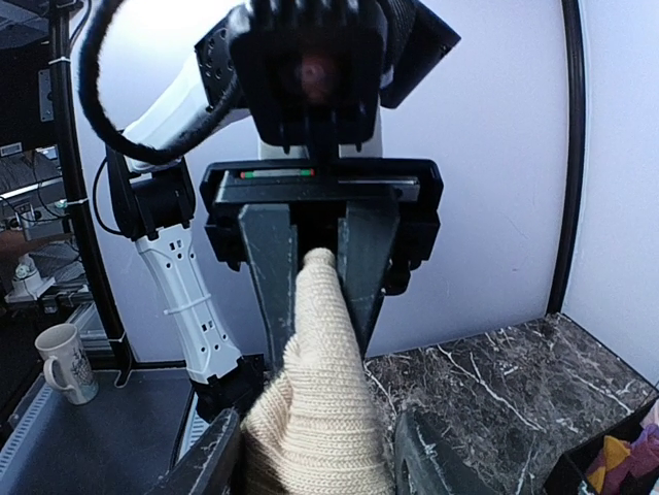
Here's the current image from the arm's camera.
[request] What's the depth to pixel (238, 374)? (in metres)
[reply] 0.426 metres.
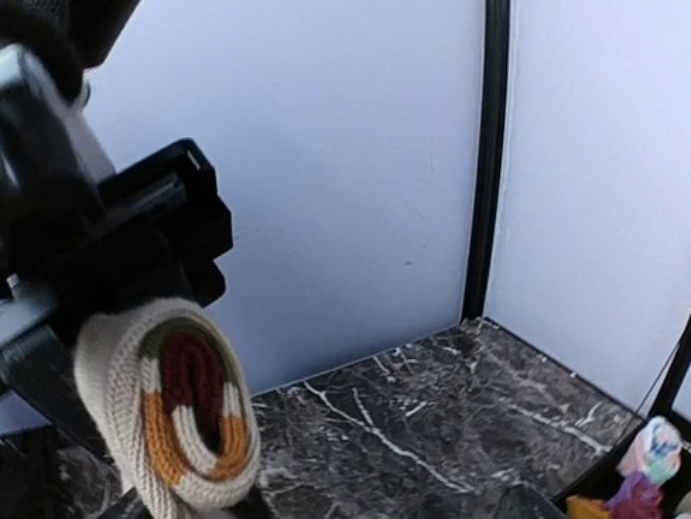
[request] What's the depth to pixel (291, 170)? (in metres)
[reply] 0.614 metres.
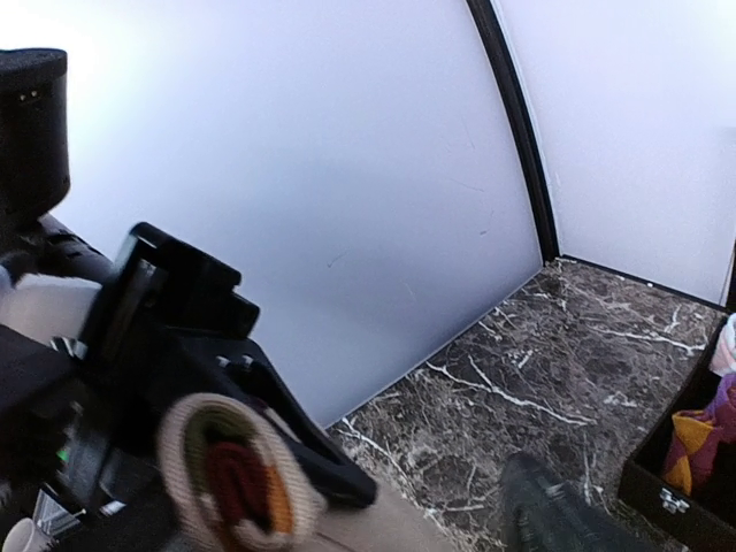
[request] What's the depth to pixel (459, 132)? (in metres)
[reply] 0.615 metres.
